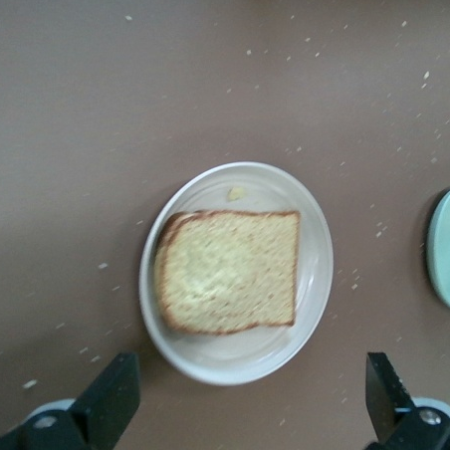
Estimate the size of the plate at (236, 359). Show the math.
True span ≈ 20.1 cm
Edge pixels: (236, 162), (236, 384)
Apparent span = 384 - 162 = 222 px
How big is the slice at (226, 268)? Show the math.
True span ≈ 10.8 cm
Edge pixels: (226, 333), (227, 211)
Apparent span = √((227 - 226)² + (333 - 211)²) = 122 px
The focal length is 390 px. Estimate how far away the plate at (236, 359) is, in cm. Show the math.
Depth = focal length × true span / apparent span = 390 × 20.1 / 222 = 35.3 cm
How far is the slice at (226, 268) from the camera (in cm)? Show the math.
Depth = focal length × true span / apparent span = 390 × 10.8 / 122 = 34.5 cm
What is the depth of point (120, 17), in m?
0.31
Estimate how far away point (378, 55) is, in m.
0.50
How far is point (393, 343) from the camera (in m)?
0.52
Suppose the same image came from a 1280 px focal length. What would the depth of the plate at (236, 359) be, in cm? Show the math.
Depth = focal length × true span / apparent span = 1280 × 20.1 / 222 = 115.9 cm
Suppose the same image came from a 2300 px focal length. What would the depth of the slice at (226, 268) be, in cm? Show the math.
Depth = focal length × true span / apparent span = 2300 × 10.8 / 122 = 203.6 cm
